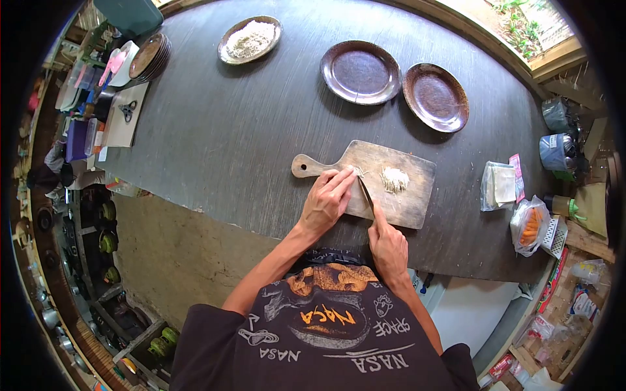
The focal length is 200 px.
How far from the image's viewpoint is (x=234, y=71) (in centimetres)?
41.4

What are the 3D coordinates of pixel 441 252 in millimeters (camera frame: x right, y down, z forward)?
(328, 130, 439)

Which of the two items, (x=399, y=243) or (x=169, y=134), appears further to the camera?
(x=169, y=134)

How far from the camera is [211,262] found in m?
1.51

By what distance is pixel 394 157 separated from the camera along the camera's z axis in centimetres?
40.4

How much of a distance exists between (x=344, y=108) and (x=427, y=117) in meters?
0.20

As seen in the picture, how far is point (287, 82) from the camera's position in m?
0.41

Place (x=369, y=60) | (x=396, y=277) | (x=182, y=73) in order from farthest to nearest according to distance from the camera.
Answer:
(x=182, y=73) > (x=369, y=60) > (x=396, y=277)

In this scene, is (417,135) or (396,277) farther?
(417,135)

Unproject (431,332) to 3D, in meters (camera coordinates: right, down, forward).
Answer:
(0.247, 0.276, 0.307)

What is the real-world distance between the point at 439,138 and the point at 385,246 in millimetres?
297

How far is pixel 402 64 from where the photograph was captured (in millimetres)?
388

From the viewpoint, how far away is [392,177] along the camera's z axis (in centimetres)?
40.4

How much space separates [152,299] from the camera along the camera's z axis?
1681 millimetres

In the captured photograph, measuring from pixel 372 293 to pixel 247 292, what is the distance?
0.775 feet

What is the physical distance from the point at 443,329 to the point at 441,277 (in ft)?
0.77

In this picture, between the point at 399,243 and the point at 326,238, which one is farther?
the point at 326,238

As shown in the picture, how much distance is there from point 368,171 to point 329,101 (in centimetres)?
18.2

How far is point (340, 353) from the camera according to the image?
0.575 ft

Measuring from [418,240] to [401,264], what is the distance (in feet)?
0.40

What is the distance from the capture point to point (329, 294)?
0.948 feet

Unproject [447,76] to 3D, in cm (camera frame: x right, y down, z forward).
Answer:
(34.7, -33.5, 36.2)

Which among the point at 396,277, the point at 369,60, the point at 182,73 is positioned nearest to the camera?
the point at 396,277
